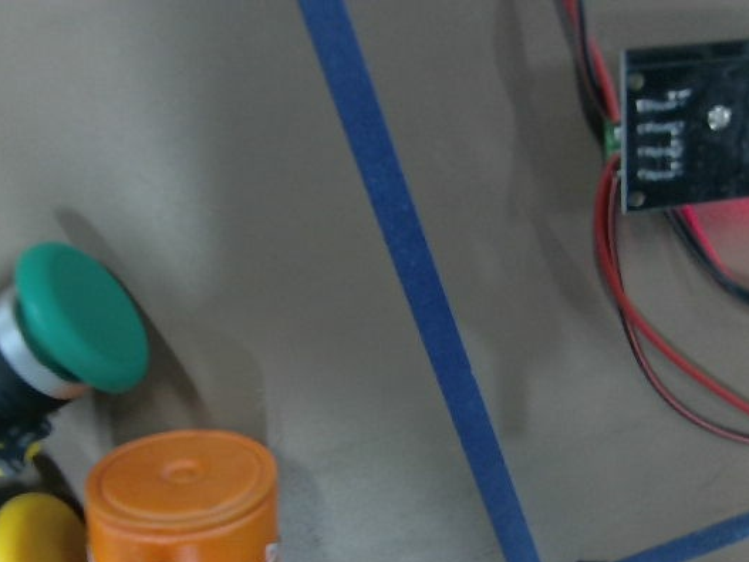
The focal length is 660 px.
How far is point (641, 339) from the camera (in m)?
0.185
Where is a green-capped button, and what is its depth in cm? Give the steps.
Pixel: (81, 326)
Opposite edges: (31, 249), (124, 389)
Span in the image = √((124 - 31)² + (389 - 249)²) = 168 px
True span ≈ 3.7 cm
Depth = focal length × true span / span in the image = 660 × 3.7 / 168 = 14.5 cm
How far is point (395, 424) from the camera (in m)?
0.189
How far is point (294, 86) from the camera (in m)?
0.158
